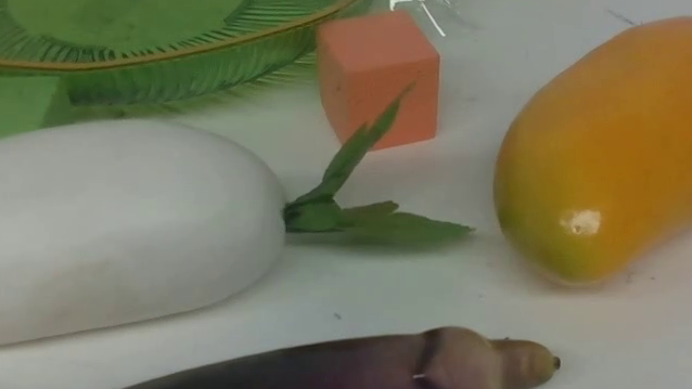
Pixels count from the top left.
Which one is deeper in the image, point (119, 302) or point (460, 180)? point (460, 180)
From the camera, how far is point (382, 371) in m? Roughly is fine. 0.24
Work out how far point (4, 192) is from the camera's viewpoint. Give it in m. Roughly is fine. 0.27
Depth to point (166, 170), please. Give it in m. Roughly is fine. 0.28
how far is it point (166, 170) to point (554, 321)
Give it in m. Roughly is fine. 0.12
